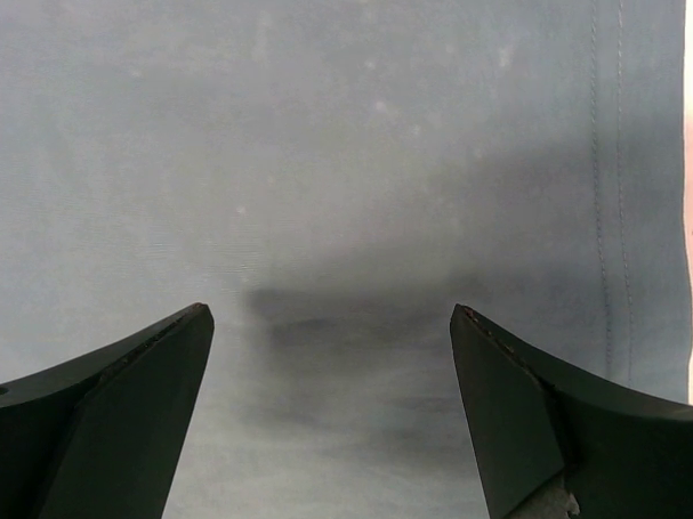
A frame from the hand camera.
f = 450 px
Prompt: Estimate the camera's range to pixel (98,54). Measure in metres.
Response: Roughly 0.164m.

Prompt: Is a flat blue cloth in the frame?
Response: Yes.

